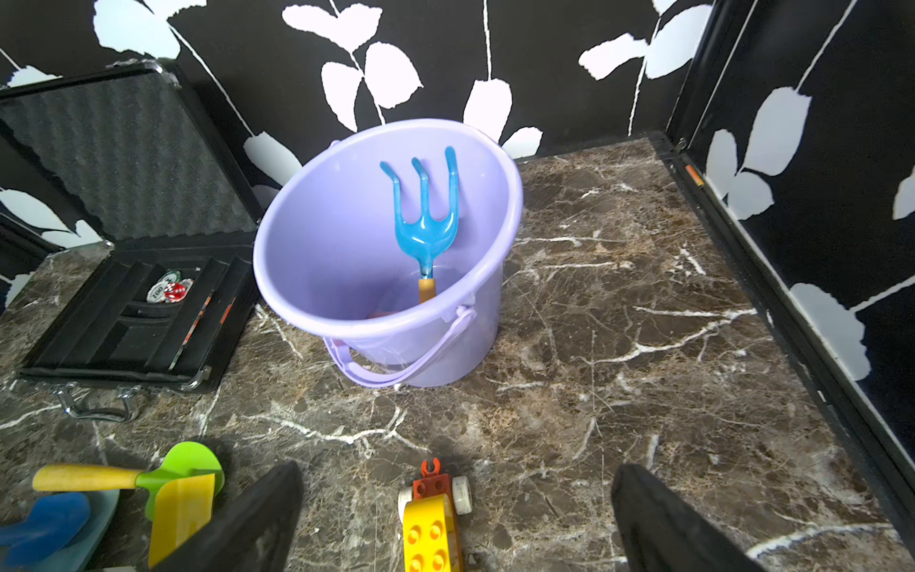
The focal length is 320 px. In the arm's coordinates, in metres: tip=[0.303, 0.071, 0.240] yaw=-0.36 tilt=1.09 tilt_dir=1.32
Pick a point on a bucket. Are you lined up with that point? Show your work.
Bucket: at (335, 272)
Where the gripper would land, going straight down: (506, 516)
Gap right in the image: about -0.154 m
Gap up in the image: about 0.195 m
Image right, in the arm's axes = (cos(yaw), sin(yaw)) = (cos(-0.36), sin(-0.36)) = (0.936, -0.352)
Image up, in the arm's axes = (-sin(yaw), cos(yaw)) = (0.352, 0.936)
Move = gap right * image right + gap up * image up = -0.154 * (0.936, -0.352) + 0.195 * (0.352, 0.936) = (-0.076, 0.237) m
New position = tip + move = (0.303, 0.071) + (-0.076, 0.237) = (0.227, 0.308) m
Length of the move = sqrt((-0.076)^2 + 0.237^2) = 0.249 m
Lined up (within 0.02 m)? 0.249 >= 0.02, so no
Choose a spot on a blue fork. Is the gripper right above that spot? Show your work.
Blue fork: at (424, 237)
Where the gripper would land, going straight down: (506, 516)
Gap right in the image: about -0.056 m
Gap up in the image: about 0.218 m
Image right, in the arm's axes = (cos(yaw), sin(yaw)) = (cos(-0.36), sin(-0.36)) = (0.936, -0.352)
Image up, in the arm's axes = (-sin(yaw), cos(yaw)) = (0.352, 0.936)
Move = gap right * image right + gap up * image up = -0.056 * (0.936, -0.352) + 0.218 * (0.352, 0.936) = (0.024, 0.224) m
New position = tip + move = (0.303, 0.071) + (0.024, 0.224) = (0.327, 0.295) m
Length of the move = sqrt(0.024^2 + 0.224^2) = 0.225 m
Lined up (within 0.02 m)? 0.225 >= 0.02, so no
